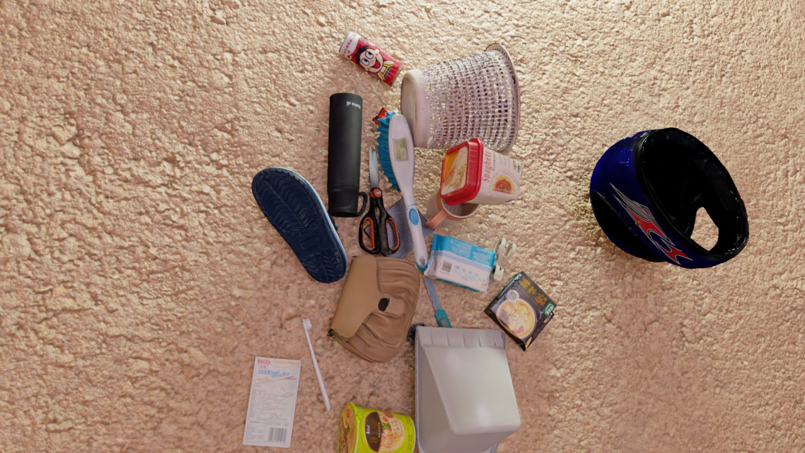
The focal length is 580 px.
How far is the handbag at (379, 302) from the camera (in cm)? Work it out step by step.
Opposite edges: (394, 258), (361, 358)
Physical size parallel to the image plane ≈ 20.2 cm
Size in the image = √((394 − 361)² + (358 − 258)²) = 105 px
Distance from the camera = focal length × physical size / size in the image = 580 × 20.2 / 105 = 111.6 cm
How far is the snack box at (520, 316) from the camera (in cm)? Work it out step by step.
Opposite edges: (501, 289), (542, 329)
Physical size parallel to the image plane ≈ 12.1 cm
Size in the image = √((542 − 501)² + (329 − 289)²) = 57 px
Distance from the camera = focal length × physical size / size in the image = 580 × 12.1 / 57 = 123.1 cm
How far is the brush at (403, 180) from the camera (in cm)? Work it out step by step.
Opposite edges: (398, 113), (418, 268)
Physical size parallel to the image plane ≈ 30.9 cm
Size in the image = √((418 − 398)² + (268 − 113)²) = 156 px
Distance from the camera = focal length × physical size / size in the image = 580 × 30.9 / 156 = 114.9 cm
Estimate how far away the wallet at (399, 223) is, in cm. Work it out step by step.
Opposite edges: (366, 250), (420, 213)
Physical size parallel to the image plane ≈ 13.6 cm
Size in the image = √((420 − 366)² + (250 − 213)²) = 65 px
Distance from the camera = focal length × physical size / size in the image = 580 × 13.6 / 65 = 121.4 cm
